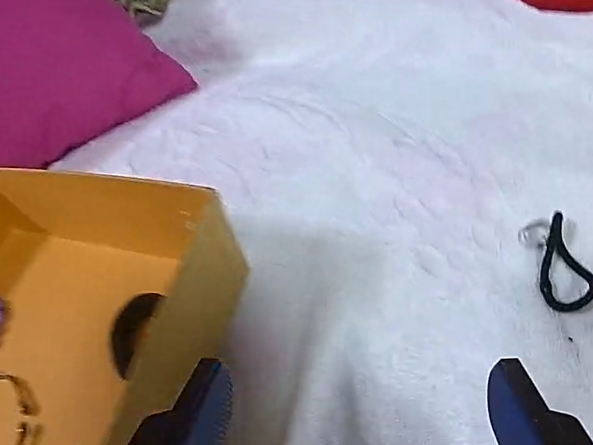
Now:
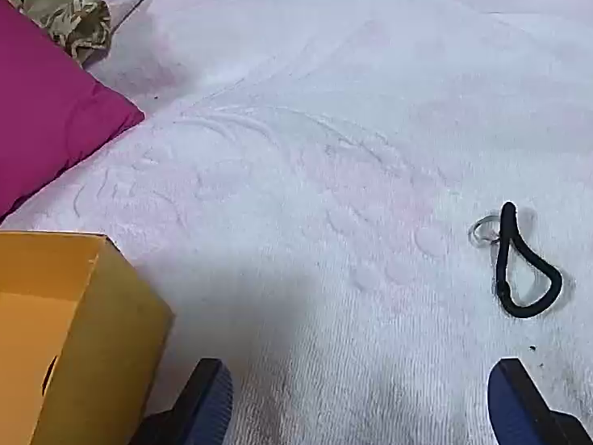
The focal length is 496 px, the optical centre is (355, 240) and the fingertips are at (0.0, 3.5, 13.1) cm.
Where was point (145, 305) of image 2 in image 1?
[232, 259]
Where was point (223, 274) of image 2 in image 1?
[295, 242]
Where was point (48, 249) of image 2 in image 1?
[132, 196]
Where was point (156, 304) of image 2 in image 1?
[239, 260]
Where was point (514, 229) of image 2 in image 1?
[559, 235]
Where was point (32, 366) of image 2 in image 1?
[96, 309]
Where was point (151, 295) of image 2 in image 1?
[237, 251]
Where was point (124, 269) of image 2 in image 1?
[222, 222]
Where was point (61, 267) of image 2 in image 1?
[147, 215]
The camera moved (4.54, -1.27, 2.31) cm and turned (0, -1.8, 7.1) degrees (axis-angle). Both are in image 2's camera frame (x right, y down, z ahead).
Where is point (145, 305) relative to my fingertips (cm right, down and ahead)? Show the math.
In image 1: (232, 259)
Lens distortion: too large to triangulate
Depth: about 20.8 cm
Right of the camera: about -9.5 cm
Down from the camera: about 3.0 cm
Offset = (right, down, depth) - fingertips = (-9.5, 3.0, 20.8) - (0.0, 3.5, 13.1) = (-9.5, -0.5, 7.7) cm
If I closed now, would that point be between the fingertips? no
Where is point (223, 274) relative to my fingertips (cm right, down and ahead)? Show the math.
In image 1: (295, 242)
Lens distortion: small
Without the rotation = (295, 242) rotated by (0, 1.8, -7.1) degrees = (311, 248)
Shift in x = 311 - 223 = 88 px
Pixels from centre = 311 - 355 = -44 px
Depth = (focal length * move right - pixels from centre * move ahead) / shift = (496 * 4.54 - (-44) * 2.31) / 88 = (2251.84 - (-101.64)) / 88 = 2353.48 / 88 = 26.7 cm
Right of the camera: about -7.3 cm
Down from the camera: about 1.9 cm
Offset = (right, down, depth) - fingertips = (-7.3, 1.9, 26.7) - (0.0, 3.5, 13.1) = (-7.3, -1.6, 13.6) cm
If I closed now, would that point be between the fingertips? no
